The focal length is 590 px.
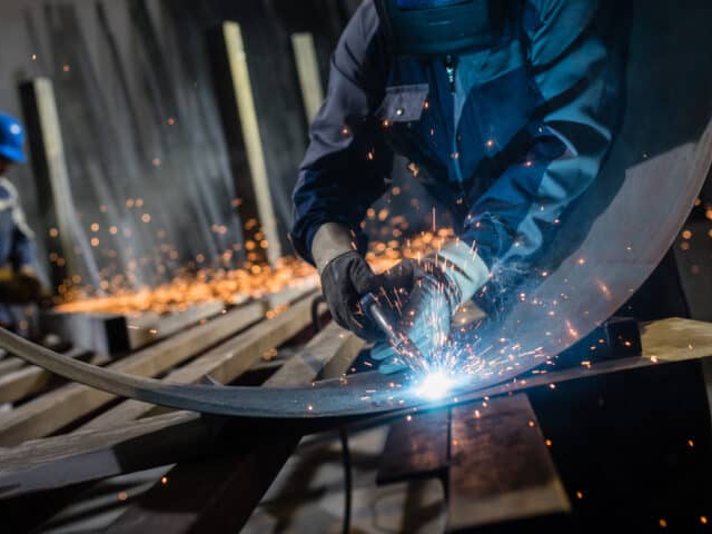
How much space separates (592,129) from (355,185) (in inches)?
23.2

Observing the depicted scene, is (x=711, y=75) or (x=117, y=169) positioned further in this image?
(x=117, y=169)

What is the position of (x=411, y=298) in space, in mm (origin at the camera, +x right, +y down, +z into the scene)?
(109, 63, 1172)

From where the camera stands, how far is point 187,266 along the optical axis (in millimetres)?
4600

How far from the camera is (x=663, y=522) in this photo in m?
1.20

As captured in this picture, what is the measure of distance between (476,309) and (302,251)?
24.7 inches

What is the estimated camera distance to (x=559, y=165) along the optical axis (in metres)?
1.19

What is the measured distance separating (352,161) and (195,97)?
2.41m

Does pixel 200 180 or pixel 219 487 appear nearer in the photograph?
pixel 219 487

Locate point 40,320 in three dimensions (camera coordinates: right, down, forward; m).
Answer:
(-1.54, 0.26, 2.87)

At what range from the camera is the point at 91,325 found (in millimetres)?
2016

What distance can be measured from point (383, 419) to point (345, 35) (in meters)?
1.15

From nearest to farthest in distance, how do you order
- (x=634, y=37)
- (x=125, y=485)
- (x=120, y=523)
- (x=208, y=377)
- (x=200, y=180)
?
(x=120, y=523), (x=208, y=377), (x=634, y=37), (x=125, y=485), (x=200, y=180)

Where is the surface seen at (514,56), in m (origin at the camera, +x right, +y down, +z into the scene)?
(0.34, -0.46, 1.29)

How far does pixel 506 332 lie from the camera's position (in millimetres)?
1310

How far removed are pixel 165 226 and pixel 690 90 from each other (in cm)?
385

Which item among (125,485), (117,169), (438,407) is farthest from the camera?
(117,169)

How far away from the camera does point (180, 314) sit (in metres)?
2.31

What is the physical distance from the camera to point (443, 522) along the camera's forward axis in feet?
6.51

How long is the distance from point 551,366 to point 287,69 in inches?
69.4

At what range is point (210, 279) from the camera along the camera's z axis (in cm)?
416

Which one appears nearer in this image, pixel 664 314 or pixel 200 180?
pixel 664 314

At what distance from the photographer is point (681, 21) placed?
1211mm
